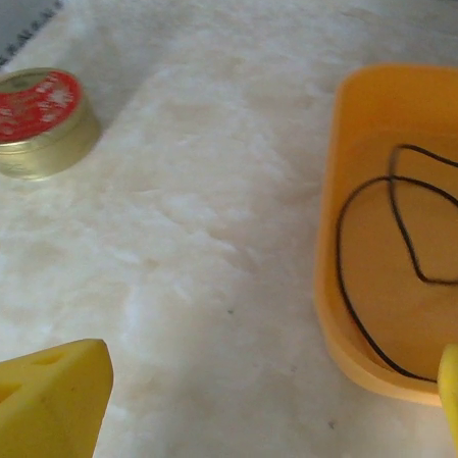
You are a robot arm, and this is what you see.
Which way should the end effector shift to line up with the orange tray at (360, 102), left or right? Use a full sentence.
To reach the orange tray at (360, 102), the hand has to go right.

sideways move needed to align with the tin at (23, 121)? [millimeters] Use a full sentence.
Centering the tool tip on the tin at (23, 121) calls for a sideways translation of 197 millimeters to the left.

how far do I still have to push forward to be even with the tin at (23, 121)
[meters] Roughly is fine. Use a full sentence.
Along the gripper's pointing direction, the tin at (23, 121) lies ahead of the fingertips by 0.24 meters.

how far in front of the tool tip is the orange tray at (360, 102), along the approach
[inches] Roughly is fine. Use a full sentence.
The gripper's remaining advance to be level with the orange tray at (360, 102) is 10 inches.

